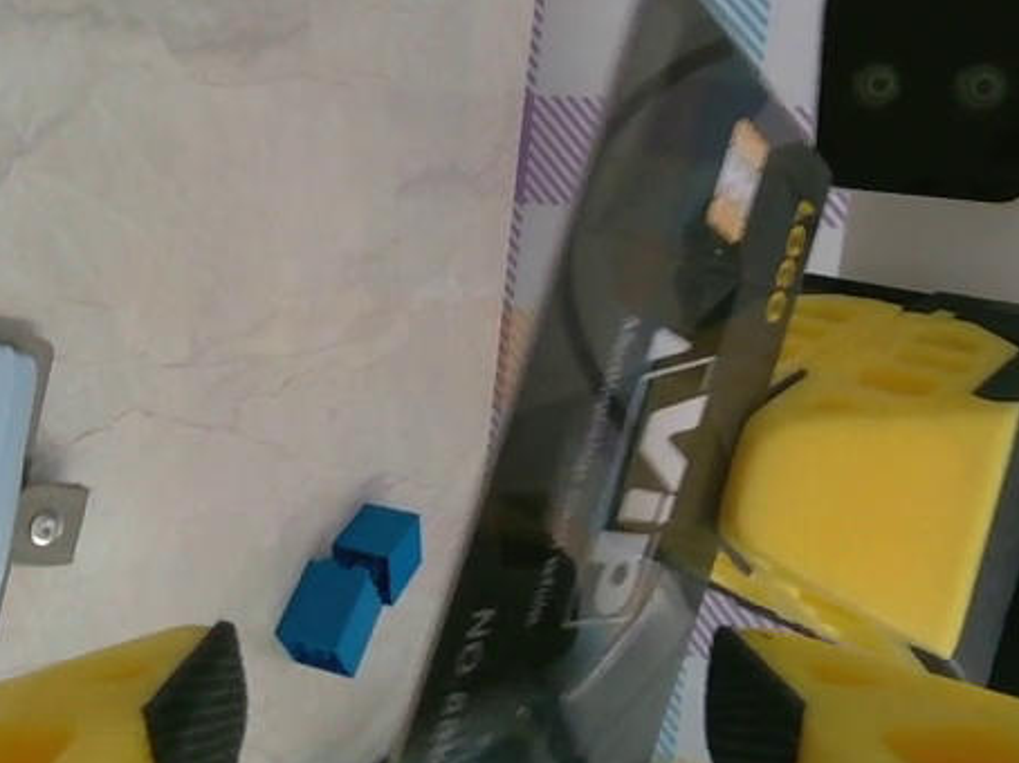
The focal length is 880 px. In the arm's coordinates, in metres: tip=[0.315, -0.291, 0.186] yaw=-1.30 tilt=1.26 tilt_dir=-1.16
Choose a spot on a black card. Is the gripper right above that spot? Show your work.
Black card: pixel (638, 449)
Spot straight below the gripper: (475, 672)
Gap right in the image ≈ 0.015 m
Gap up in the image ≈ 0.022 m
Image right, in the arm's axes = (cos(yaw), sin(yaw)) = (cos(-1.30), sin(-1.30)) = (0.267, -0.964)
Image up, in the arm's axes = (-sin(yaw), cos(yaw)) = (0.964, 0.267)
Move = gap right × image right + gap up × image up = 0.015 × (0.267, -0.964) + 0.022 × (0.964, 0.267) = (0.025, -0.009) m
Target = tip + move = (0.315, -0.291) + (0.025, -0.009) = (0.340, -0.300) m
Distance to move = √(0.025² + (-0.009)²) = 0.027 m
Lined up (within 0.02 m)? 0.027 ≥ 0.02, so no
